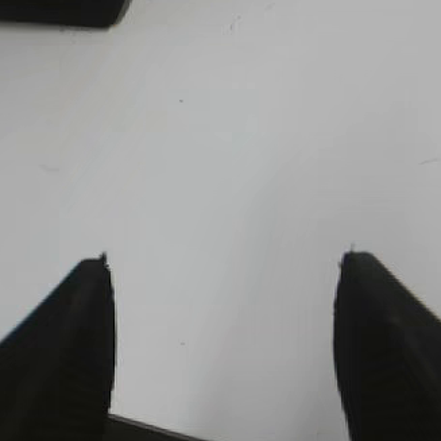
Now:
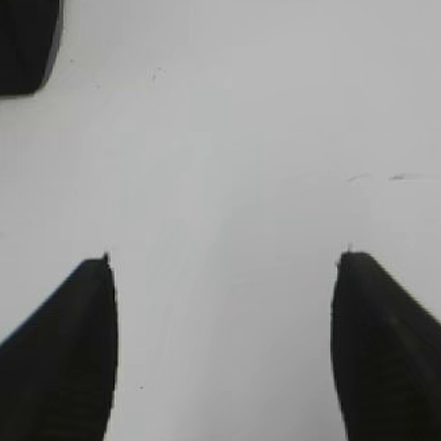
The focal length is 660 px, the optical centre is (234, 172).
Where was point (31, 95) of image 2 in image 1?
[105, 30]
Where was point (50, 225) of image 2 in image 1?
[107, 166]
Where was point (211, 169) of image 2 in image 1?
[275, 131]
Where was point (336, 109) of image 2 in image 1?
[417, 86]
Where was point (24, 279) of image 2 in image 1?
[75, 216]
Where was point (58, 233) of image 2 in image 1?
[113, 175]
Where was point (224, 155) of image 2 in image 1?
[291, 119]
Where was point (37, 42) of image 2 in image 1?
out of view
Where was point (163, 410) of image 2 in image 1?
[193, 368]
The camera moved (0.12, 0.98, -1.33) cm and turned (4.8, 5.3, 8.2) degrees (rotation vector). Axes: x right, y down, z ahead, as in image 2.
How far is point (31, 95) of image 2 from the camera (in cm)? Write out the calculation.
In image 1: (105, 30)
Lens distortion: small
Without the rotation = (105, 30) rotated by (-4.8, -5.3, -8.2) degrees = (27, 108)
Shift in y = 108 - 95 = 13 px
Pixels from centre = 108 - 172 = -64 px
Depth = (focal length * move down - pixels from centre * move ahead) / shift = (660 * 0.98 - (-64) * (-1.33)) / 13 = (646.8 - 85.12) / 13 = 561.68 / 13 = 43.2 cm
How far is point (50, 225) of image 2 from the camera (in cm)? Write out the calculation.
In image 1: (107, 166)
Lens distortion: small
Without the rotation = (107, 166) rotated by (-4.8, -5.3, -8.2) degrees = (46, 245)
Shift in y = 245 - 225 = 20 px
Pixels from centre = 245 - 172 = 73 px
Depth = (focal length * move down - pixels from centre * move ahead) / shift = (660 * 0.98 - 73 * (-1.33)) / 20 = (646.8 - (-97.09)) / 20 = 743.89 / 20 = 37.2 cm
